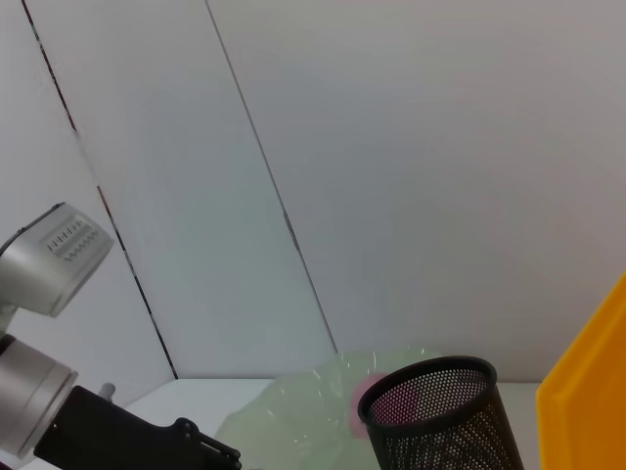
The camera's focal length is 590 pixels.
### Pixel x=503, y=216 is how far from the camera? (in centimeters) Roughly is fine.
Depth: 50 cm.

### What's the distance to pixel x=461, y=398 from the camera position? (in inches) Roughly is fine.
It's about 15 in away.

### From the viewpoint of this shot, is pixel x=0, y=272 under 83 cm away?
yes

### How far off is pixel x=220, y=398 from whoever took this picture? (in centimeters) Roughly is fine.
Roughly 82 cm.

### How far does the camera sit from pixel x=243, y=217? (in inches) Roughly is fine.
Close to 29 in.

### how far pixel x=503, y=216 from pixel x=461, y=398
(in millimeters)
That's roughly 191 mm.

